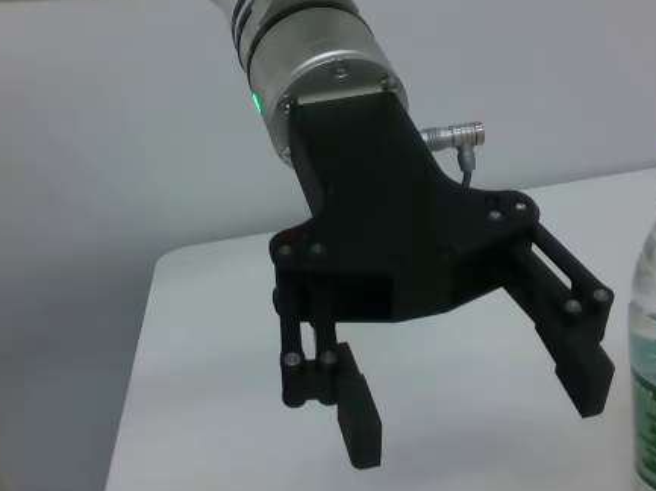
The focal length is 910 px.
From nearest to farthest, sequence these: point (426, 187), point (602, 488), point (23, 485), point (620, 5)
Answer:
point (426, 187) < point (602, 488) < point (620, 5) < point (23, 485)

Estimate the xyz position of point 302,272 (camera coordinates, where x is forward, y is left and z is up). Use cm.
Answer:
(31.3, 0.9, -0.9)

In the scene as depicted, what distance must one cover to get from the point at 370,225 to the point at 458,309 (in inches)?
13.18

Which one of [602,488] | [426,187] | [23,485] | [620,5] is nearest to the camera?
[426,187]

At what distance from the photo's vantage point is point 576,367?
1.017 feet

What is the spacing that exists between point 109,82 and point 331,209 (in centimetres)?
50.6

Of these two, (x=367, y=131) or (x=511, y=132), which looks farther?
(x=511, y=132)

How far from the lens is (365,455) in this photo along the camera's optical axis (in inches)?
12.13

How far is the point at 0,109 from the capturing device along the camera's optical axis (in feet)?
2.554

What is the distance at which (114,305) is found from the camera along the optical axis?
86.0cm

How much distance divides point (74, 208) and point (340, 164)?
1.754ft

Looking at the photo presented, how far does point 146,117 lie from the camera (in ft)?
2.596

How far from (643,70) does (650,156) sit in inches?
3.25

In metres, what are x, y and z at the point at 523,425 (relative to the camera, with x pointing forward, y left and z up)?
(0.511, -0.107, -0.098)

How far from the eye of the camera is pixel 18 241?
82.8 cm

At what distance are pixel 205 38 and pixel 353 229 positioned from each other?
492 mm

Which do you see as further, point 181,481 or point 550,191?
point 550,191

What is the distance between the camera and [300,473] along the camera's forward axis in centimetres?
49.8

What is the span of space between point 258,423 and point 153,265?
0.331 metres

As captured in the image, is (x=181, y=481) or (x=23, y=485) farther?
(x=23, y=485)

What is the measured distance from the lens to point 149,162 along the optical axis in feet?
2.649

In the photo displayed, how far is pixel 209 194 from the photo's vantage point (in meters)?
0.824

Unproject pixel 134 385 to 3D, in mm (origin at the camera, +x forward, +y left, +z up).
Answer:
(609, 127, -92)
